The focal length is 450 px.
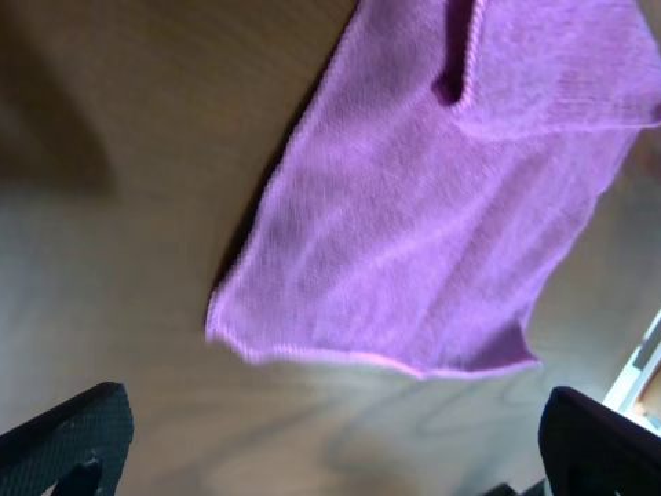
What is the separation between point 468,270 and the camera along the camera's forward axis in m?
0.278

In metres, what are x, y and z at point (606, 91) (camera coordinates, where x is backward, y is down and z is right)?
(-0.261, -0.092, 0.162)

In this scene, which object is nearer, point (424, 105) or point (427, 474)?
point (424, 105)

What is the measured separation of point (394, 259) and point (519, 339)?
0.594 ft

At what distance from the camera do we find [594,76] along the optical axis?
24.7cm

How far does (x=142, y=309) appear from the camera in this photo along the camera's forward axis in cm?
14.7

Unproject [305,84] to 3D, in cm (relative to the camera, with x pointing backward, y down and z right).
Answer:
(-15.0, -5.5, -0.9)

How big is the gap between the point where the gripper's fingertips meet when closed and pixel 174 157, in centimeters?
8.4

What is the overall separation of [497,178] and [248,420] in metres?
0.182

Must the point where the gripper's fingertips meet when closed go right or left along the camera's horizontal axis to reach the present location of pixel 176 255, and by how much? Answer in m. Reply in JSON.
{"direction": "left", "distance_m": 0.050}

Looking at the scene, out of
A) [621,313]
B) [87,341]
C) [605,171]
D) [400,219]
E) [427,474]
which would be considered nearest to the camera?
[87,341]

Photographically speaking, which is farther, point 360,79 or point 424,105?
point 424,105

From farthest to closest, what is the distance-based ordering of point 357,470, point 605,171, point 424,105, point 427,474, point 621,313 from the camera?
1. point 621,313
2. point 427,474
3. point 605,171
4. point 357,470
5. point 424,105

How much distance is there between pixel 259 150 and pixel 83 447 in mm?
100

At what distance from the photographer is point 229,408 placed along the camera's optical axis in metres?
0.197

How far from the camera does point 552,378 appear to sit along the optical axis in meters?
0.542

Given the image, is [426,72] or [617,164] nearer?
[426,72]

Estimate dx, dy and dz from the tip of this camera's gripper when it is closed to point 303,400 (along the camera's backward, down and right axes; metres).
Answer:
(-0.134, 0.044, -0.013)

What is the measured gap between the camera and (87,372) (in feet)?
0.476

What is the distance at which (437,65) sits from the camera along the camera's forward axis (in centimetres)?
18.1

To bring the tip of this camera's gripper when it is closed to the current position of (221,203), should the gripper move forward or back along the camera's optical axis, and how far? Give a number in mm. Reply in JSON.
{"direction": "forward", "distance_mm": 54}

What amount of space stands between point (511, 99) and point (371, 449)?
0.783 ft

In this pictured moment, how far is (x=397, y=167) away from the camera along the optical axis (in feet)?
0.643

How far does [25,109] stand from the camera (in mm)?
105

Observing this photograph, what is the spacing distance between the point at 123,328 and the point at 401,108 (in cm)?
13.3

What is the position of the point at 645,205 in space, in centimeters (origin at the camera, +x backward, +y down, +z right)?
(-47.0, -4.5, 33.3)
